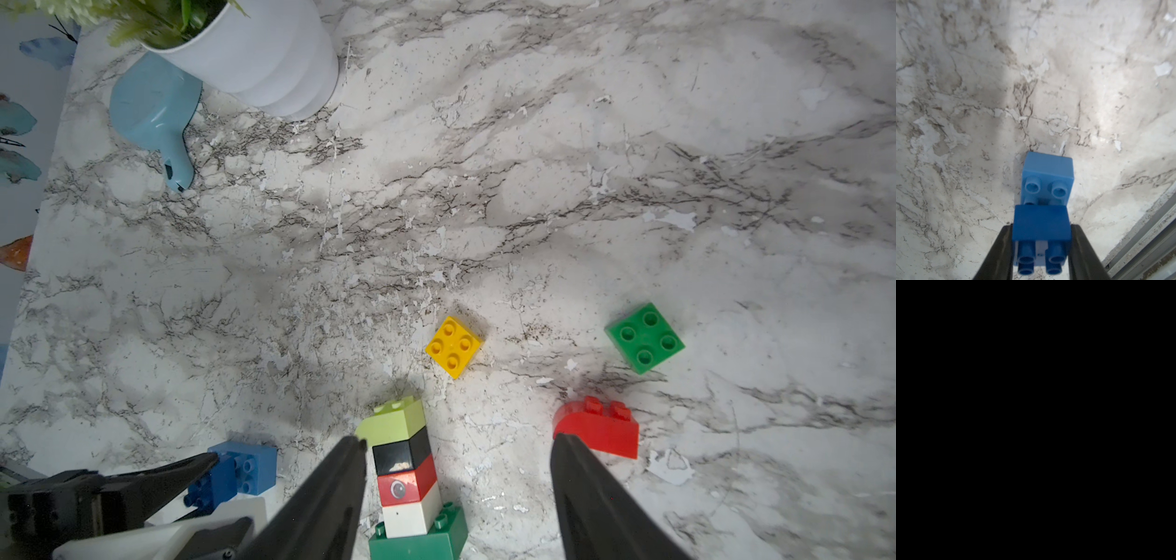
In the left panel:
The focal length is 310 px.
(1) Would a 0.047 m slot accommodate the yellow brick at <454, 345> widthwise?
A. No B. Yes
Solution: B
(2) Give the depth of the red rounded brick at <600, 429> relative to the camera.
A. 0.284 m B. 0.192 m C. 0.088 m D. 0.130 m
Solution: B
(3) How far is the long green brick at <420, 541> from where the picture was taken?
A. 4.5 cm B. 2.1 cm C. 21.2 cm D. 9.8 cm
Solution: C
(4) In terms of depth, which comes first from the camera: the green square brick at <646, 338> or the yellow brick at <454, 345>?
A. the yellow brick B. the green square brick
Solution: B
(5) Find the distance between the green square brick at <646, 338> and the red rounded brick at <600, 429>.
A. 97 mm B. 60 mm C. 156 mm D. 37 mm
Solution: B
